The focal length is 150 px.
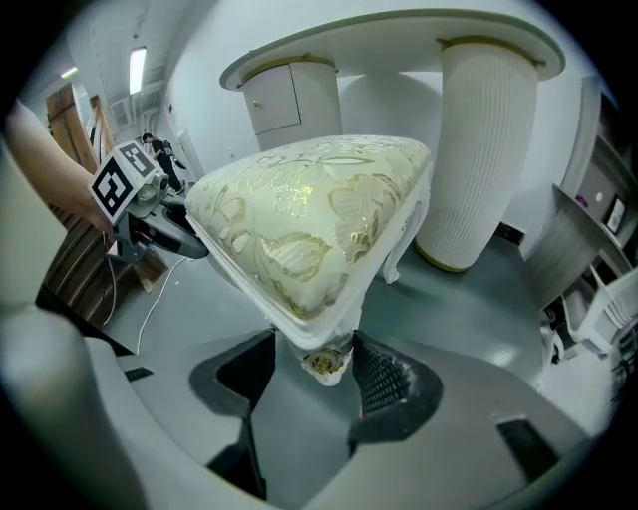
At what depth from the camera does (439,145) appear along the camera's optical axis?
0.343m

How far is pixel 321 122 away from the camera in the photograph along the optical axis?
453 millimetres

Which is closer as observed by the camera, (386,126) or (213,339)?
(213,339)

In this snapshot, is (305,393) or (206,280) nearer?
(305,393)

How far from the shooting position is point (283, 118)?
1.365 feet

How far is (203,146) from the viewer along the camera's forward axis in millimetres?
1565

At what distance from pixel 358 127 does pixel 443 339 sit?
1.022 m

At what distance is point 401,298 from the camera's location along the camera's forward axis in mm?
387

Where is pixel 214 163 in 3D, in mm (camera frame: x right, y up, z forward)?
(-1475, 1321, 1707)

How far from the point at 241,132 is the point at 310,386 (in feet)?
6.019

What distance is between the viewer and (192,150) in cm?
179.5

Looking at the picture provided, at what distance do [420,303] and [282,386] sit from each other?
1.348ft

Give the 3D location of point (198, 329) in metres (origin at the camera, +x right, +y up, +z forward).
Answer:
(-0.410, -0.254, 0.408)

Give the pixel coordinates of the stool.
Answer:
(309,218)

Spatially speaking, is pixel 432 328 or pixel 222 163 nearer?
pixel 432 328

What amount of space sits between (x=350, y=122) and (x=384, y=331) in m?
1.014

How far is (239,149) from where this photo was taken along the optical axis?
128.1cm

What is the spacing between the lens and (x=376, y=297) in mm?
403
